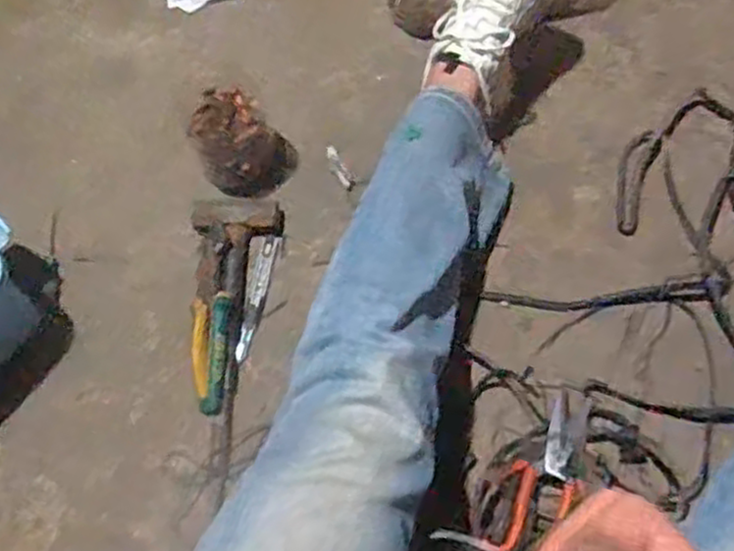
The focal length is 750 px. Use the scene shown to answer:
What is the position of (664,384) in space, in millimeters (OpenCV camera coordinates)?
(315, 115, 799)

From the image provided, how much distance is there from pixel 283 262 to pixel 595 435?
0.390 m

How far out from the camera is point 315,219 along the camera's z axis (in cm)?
89.3

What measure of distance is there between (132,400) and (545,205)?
51.9 cm

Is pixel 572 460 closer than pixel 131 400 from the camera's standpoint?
Yes

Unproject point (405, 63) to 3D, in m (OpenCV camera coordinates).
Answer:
(0.050, -0.271, 0.965)

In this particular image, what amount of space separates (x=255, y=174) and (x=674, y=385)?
51.6 centimetres

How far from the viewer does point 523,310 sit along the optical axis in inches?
33.52

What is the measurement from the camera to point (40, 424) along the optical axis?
2.793 ft

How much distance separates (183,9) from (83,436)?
0.552m

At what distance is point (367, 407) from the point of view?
0.601 m

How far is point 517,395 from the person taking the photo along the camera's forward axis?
799 millimetres

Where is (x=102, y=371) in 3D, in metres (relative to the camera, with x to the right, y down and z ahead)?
(-0.302, 0.110, 0.862)

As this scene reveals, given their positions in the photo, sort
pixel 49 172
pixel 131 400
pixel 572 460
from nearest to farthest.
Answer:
1. pixel 572 460
2. pixel 131 400
3. pixel 49 172

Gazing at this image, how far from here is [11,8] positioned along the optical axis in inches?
39.41

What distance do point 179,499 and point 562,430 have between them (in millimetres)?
406

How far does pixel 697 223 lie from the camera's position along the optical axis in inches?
33.31

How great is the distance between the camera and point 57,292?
0.886 metres

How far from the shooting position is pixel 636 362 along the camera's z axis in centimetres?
81.5

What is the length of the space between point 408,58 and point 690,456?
573mm

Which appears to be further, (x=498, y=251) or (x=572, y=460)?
(x=498, y=251)

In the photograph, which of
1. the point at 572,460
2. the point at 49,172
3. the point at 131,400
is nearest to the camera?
the point at 572,460
